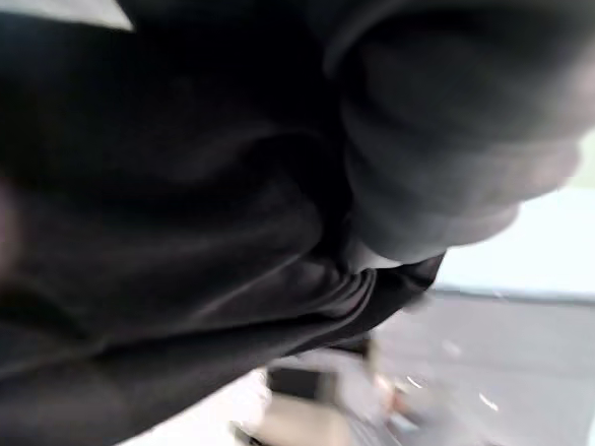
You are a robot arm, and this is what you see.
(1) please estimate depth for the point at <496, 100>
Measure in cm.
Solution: 7 cm
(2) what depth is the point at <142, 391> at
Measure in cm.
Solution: 10 cm
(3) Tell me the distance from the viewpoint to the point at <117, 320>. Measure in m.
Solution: 0.09 m
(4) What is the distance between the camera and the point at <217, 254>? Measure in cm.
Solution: 10 cm
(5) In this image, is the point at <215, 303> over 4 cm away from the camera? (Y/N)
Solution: Y
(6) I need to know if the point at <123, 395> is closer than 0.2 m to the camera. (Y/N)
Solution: Y
